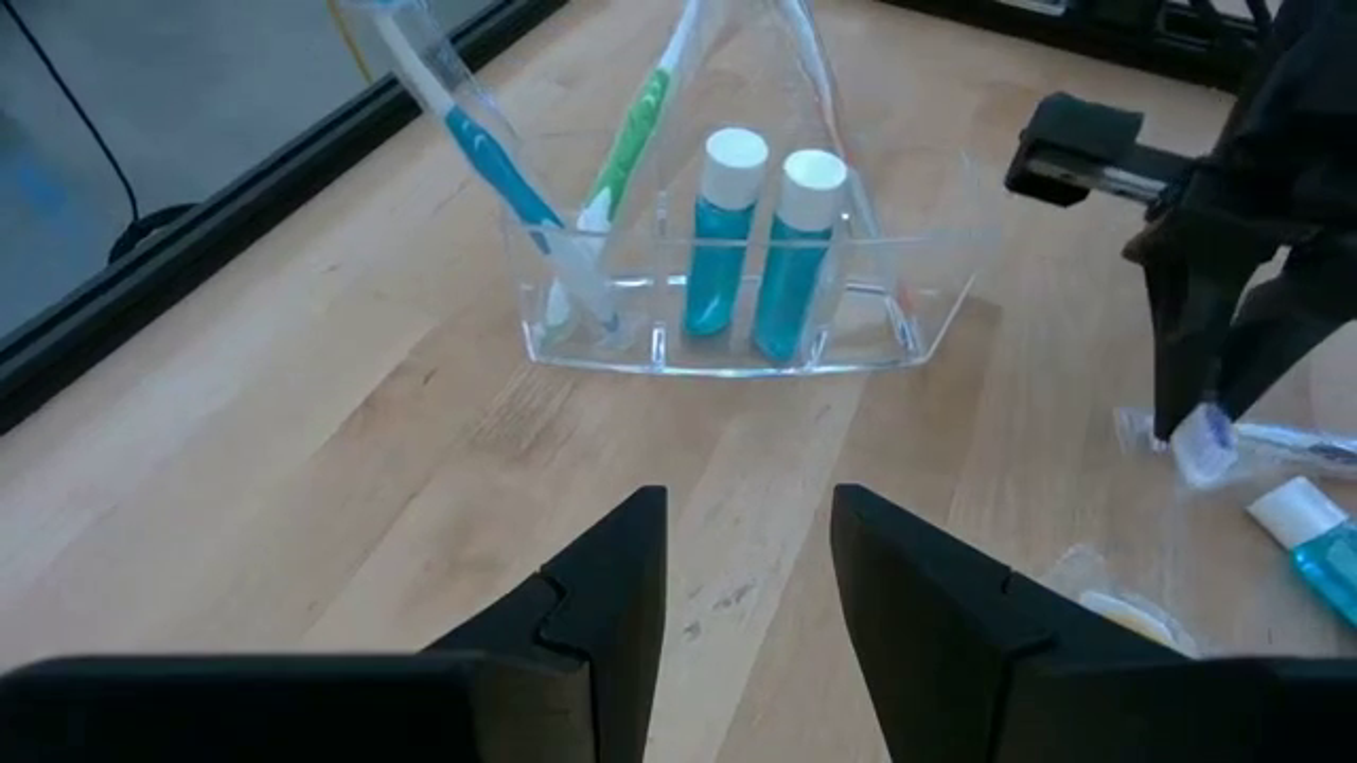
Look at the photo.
I need the actual distance from the white cap at [1298, 511] to the small blue toothpaste tube at [736, 149], not the on-screen one. approximately 253 mm
gripper aperture needed for the small blue toothpaste tube at [736, 149]? approximately 21 mm
